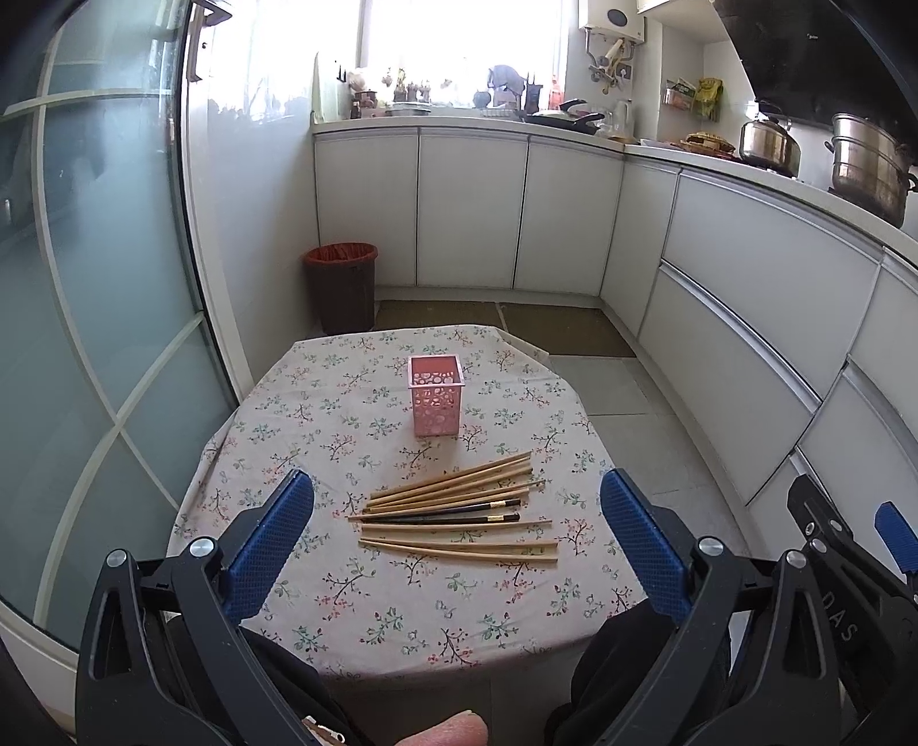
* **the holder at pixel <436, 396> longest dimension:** 124 millimeters
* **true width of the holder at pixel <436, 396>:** 69 millimeters
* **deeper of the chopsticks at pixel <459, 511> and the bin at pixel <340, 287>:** the bin
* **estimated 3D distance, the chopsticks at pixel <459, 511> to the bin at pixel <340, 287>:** 922 millimeters
